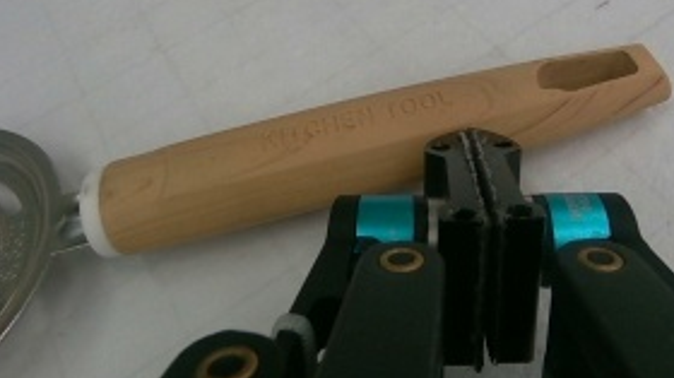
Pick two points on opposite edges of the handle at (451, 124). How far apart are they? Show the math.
Actual size ≈ 12.1 cm
Endpoints: (81, 217), (663, 72)
Size in pixels = √((663 − 81)² + (217 − 72)²) = 600 px
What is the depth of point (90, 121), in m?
0.134
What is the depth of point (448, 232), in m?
0.073
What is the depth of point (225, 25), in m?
0.147
